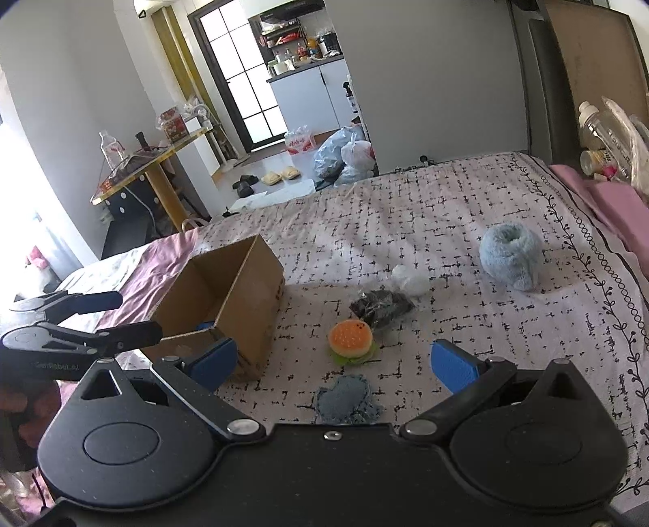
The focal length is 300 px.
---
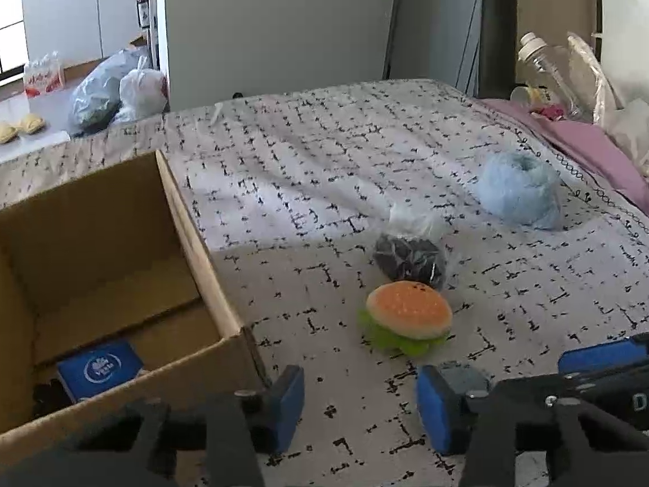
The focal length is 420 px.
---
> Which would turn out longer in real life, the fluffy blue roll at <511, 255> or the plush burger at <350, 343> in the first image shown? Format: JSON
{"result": "fluffy blue roll"}
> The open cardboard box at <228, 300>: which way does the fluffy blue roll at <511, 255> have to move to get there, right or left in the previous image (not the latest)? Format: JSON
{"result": "left"}
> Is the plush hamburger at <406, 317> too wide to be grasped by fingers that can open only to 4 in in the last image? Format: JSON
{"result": false}
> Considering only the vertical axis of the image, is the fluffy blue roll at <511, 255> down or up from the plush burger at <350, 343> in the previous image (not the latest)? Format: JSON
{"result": "up"}
